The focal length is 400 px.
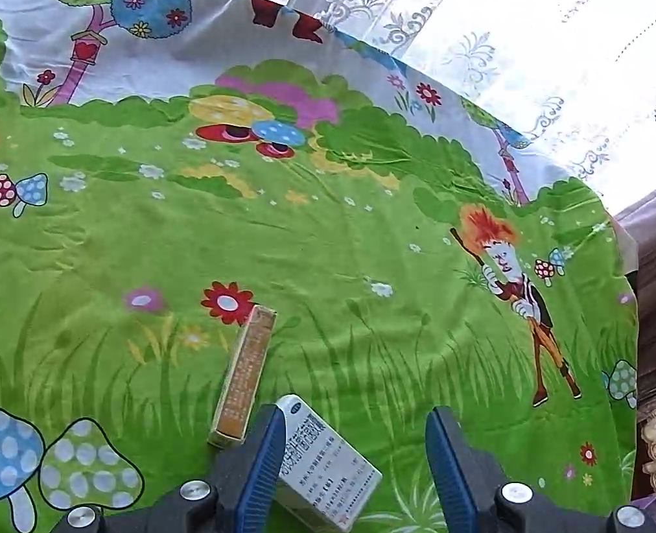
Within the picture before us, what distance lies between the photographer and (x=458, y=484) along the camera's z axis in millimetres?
75

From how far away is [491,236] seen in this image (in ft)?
1.543

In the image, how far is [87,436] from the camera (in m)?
0.169

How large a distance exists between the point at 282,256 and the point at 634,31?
2.405ft

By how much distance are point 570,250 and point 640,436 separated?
1.604m

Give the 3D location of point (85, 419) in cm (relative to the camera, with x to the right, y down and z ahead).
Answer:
(-13.2, 7.7, 17.4)

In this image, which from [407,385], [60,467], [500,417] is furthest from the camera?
[500,417]

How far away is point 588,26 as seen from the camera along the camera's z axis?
0.489m

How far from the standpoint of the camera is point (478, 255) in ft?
1.416

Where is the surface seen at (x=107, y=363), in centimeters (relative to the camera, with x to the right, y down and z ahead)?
(-12.5, 5.1, 19.7)

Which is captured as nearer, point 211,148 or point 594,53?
point 211,148

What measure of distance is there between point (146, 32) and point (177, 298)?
1.041ft

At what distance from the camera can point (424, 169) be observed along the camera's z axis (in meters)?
0.469

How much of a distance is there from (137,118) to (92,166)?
0.074 meters

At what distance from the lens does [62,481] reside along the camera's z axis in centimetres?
14.9

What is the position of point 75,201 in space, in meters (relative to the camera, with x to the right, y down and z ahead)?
(-0.180, -0.050, 0.242)

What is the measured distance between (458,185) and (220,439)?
1.400 ft

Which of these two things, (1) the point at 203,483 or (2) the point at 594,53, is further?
(2) the point at 594,53

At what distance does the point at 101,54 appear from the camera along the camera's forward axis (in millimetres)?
320

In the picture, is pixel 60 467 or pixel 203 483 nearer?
pixel 203 483

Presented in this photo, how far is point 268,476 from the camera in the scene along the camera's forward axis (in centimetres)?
8.9

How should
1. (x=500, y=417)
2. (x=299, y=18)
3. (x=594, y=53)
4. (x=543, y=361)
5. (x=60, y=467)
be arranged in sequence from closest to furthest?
(x=60, y=467), (x=500, y=417), (x=543, y=361), (x=299, y=18), (x=594, y=53)

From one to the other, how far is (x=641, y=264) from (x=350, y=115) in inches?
36.07
